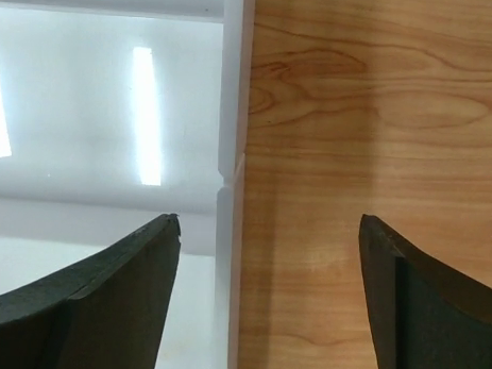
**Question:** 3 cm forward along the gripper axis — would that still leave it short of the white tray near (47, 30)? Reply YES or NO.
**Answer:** YES

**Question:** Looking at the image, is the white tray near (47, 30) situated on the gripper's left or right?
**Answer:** I'm going with left.

